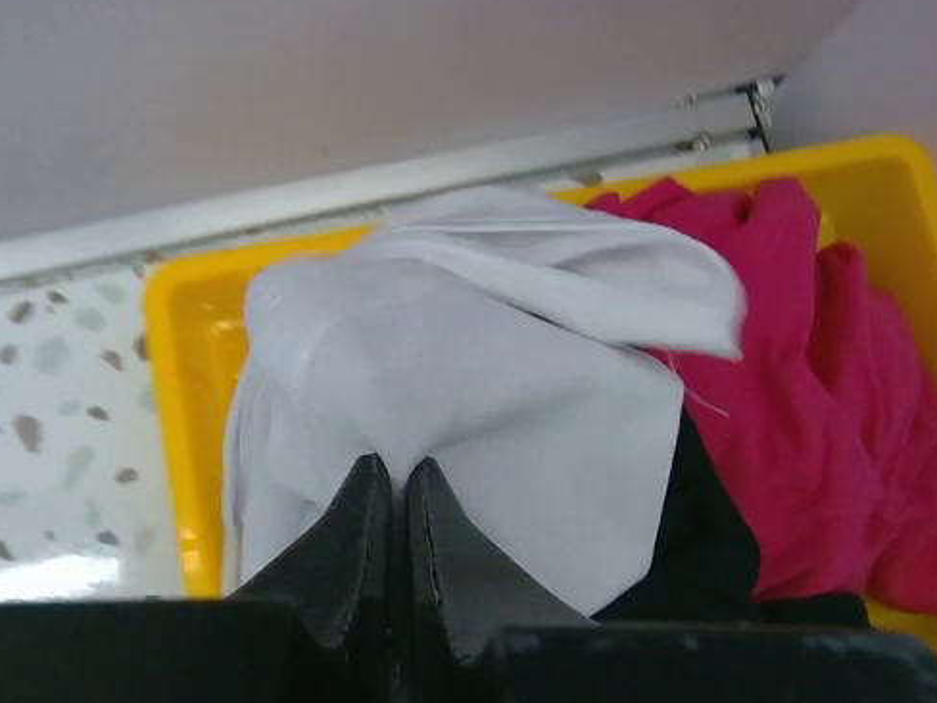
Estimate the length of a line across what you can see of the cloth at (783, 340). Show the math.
Actual size ≈ 20.3 cm
Edge pixels: (722, 192), (894, 605)
Size in the image = √((894 − 722)² + (605 − 192)²) = 447 px
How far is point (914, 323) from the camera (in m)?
0.361
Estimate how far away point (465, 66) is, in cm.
33.5
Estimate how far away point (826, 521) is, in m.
0.258
